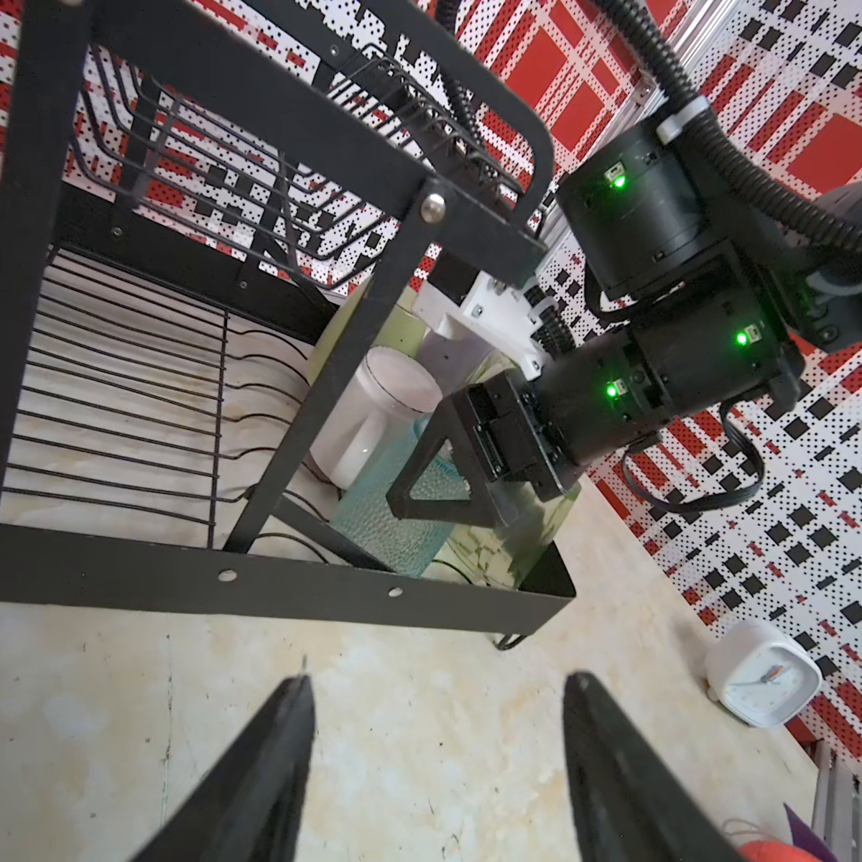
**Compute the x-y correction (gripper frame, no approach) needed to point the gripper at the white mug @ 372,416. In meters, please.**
Left 0.044 m and down 0.059 m

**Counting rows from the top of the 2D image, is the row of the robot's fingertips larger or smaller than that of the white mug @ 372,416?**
Larger

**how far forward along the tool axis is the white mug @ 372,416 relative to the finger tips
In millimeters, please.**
243 mm

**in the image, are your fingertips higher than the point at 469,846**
Yes

